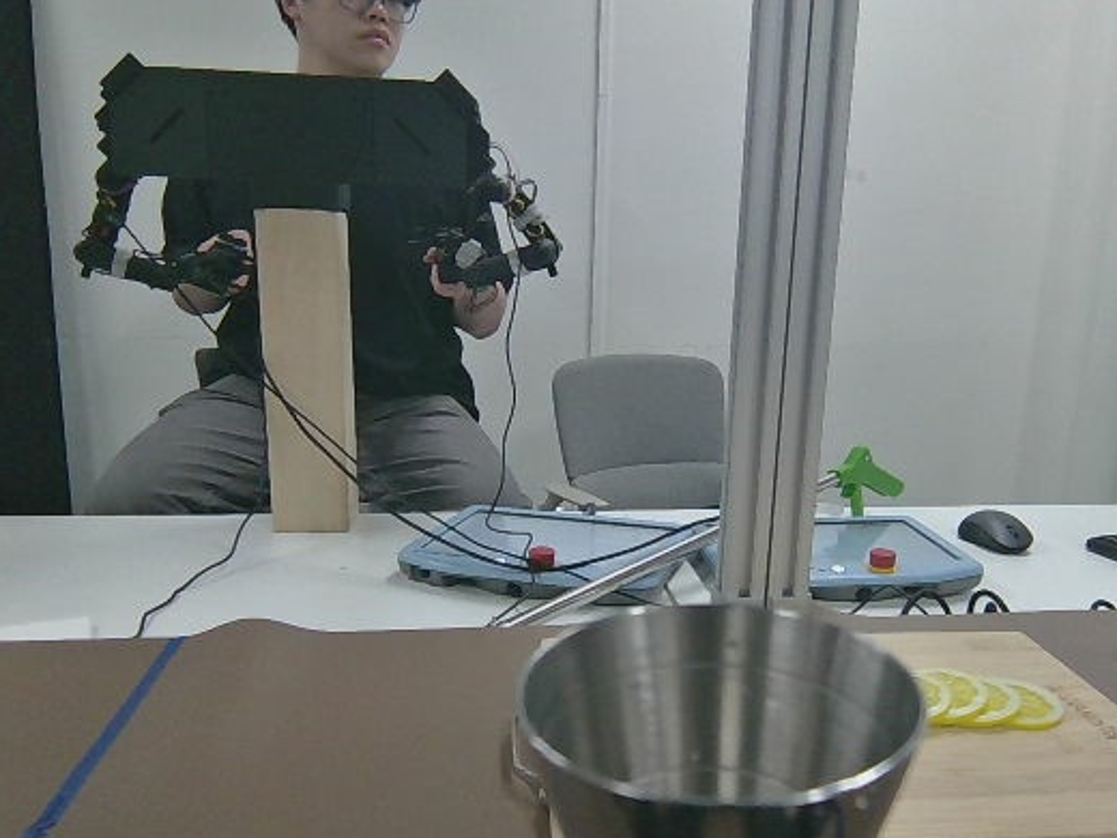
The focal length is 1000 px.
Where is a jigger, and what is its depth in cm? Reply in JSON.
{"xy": [720, 753], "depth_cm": 20.5}
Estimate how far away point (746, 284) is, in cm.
64.5
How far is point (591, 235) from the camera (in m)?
2.521
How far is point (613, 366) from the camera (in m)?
2.178
